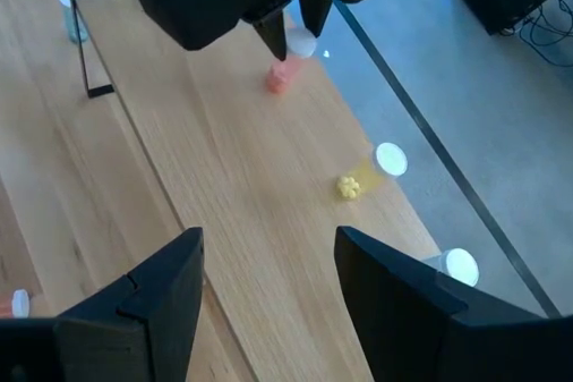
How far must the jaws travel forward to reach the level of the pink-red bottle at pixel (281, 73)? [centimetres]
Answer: 23.7
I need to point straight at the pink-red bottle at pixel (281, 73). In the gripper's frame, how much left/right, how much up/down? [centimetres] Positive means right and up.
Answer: +2.5, +2.9
